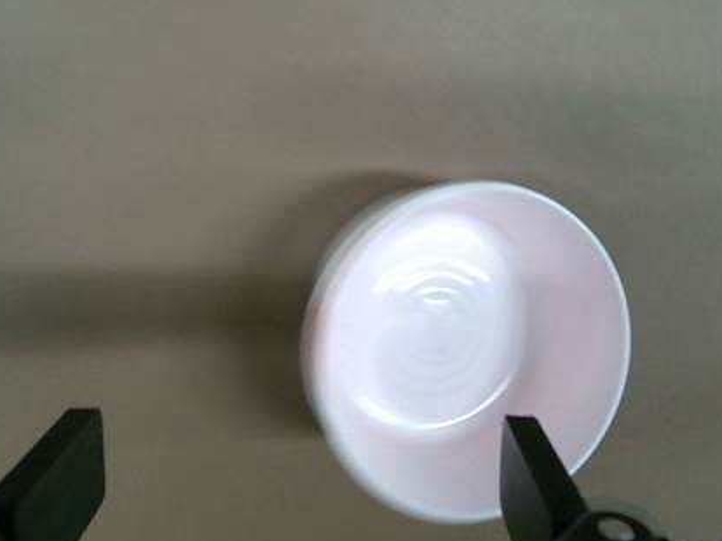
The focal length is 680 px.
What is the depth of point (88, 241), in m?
0.256
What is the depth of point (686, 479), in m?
0.336
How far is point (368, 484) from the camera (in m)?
0.238
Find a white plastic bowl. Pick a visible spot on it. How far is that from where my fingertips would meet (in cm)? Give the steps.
Where the fingertips would meet: at (303, 453), depth: about 16.4 cm
White plastic bowl: at (469, 304), depth: about 26.6 cm
Forward = object depth - fingertip depth = 26.6 - 16.4 = 10.2 cm
Right of the fingertips: about 5.9 cm
Down from the fingertips: about -2.0 cm
Straight-line distance = sqrt(forward^2 + right^2 + down^2) = sqrt(10.2^2 + 5.9^2 + (-2.0)^2) = 12.0 cm
